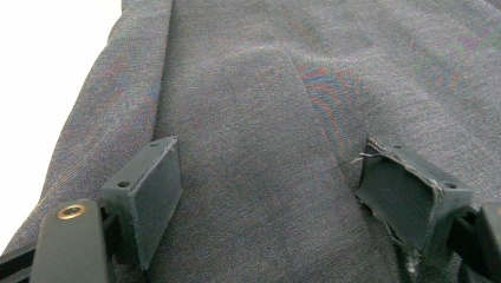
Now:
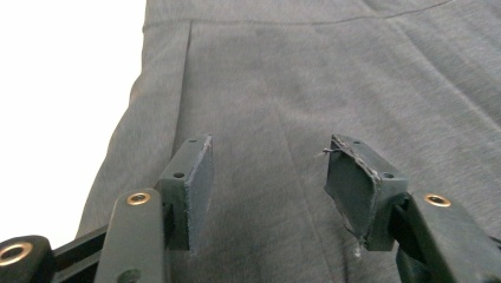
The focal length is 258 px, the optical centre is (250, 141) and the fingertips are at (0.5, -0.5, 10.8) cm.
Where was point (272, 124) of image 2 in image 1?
[284, 66]
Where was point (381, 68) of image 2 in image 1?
[411, 3]
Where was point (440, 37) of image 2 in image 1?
out of view
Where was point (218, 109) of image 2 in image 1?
[215, 55]
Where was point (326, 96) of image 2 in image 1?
[347, 35]
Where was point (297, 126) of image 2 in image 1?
[315, 68]
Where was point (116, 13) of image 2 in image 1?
out of view
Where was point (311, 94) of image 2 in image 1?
[329, 35]
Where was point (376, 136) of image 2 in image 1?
[415, 76]
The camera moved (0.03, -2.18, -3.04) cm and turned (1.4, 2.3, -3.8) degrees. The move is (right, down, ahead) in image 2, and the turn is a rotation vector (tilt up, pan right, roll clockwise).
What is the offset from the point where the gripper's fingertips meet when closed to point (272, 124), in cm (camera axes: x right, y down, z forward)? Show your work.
Match in image 1: (284, 66)
Lens distortion: small
Corrected for the turn = (284, 66) rotated by (-1.4, -2.3, 3.8) degrees = (278, 75)
Parallax in y = 75 − 124 = -49 px
Pixels from centre = 75 − 141 = -66 px
Depth = (focal length × move down − pixels from centre × move ahead) ÷ parallax = (258 × (-2.18) − (-66) × (-3.04)) ÷ (-49) = (-562.44 − 200.64) ÷ (-49) = -763.08 ÷ (-49) = 15.6 cm
Right of the camera = (x − centre x) × depth ÷ focal length = (272 − 250) × 15.6 ÷ 258 = 1.3 cm
Down from the camera = (y − centre y) × depth ÷ focal length = (124 − 141) × 15.6 ÷ 258 = -1.0 cm
From the fingertips = (right, down, depth) − fingertips = (1.3, -1.0, 15.6) − (0.5, -0.5, 10.8) = (0.8, -0.5, 4.8) cm
Would closing now pinch that exact spot? no
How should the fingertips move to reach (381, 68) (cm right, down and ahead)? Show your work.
Match in image 1: (411, 3)
Lens distortion: small
Corrected for the turn = (411, 3) rotated by (-1.4, -2.3, 3.8) degrees = (403, 24)
Parallax in y = 24 − 68 = -44 px
Pixels from centre = 24 − 141 = -117 px
Depth = (focal length × move down − pixels from centre × move ahead) ÷ parallax = (258 × (-2.18) − (-117) × (-3.04)) ÷ (-44) = (-562.44 − 355.68) ÷ (-44) = -918.12 ÷ (-44) = 20.9 cm
Right of the camera = (x − centre x) × depth ÷ focal length = (381 − 250) × 20.9 ÷ 258 = 10.6 cm
Down from the camera = (y − centre y) × depth ÷ focal length = (68 − 141) × 20.9 ÷ 258 = -5.9 cm
From the fingertips = (right, down, depth) − fingertips = (10.6, -5.9, 20.9) − (0.5, -0.5, 10.8) = (10.1, -5.4, 10.1) cm
Would closing now pinch that exact spot? no
